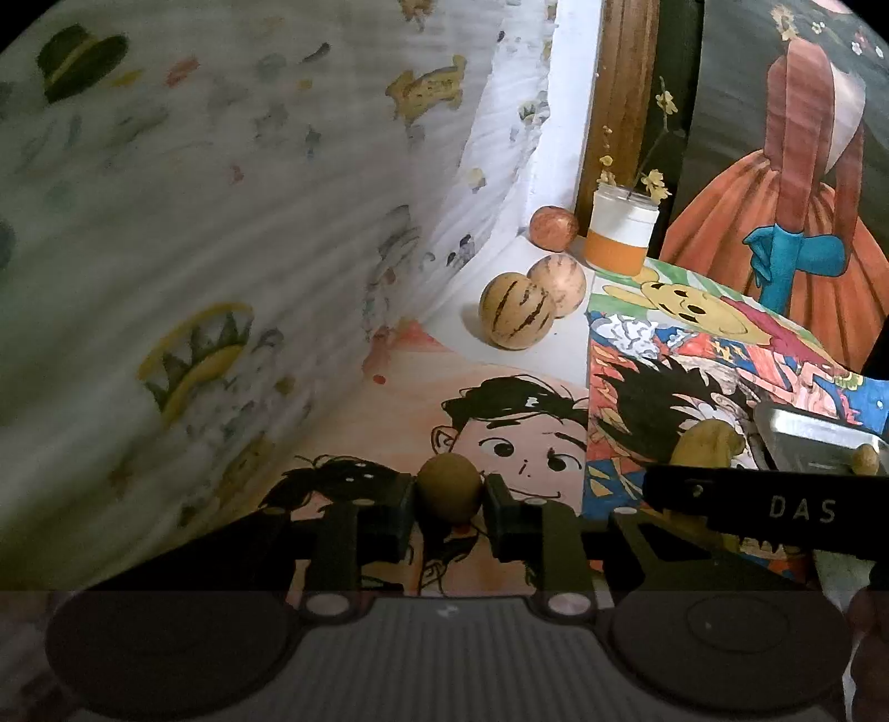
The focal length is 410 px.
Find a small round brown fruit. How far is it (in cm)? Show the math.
Pixel: (449, 482)
Edges: (432, 514), (468, 460)
Span in the image = √((468 − 432)² + (514 − 460)²) = 65 px
Actual span ≈ 2.4 cm
Depth = focal length × actual span ÷ span in the image = 410 × 2.4 ÷ 65 = 15.1 cm
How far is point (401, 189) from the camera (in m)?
0.154
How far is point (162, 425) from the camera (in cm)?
7.8
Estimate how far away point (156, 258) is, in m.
0.066
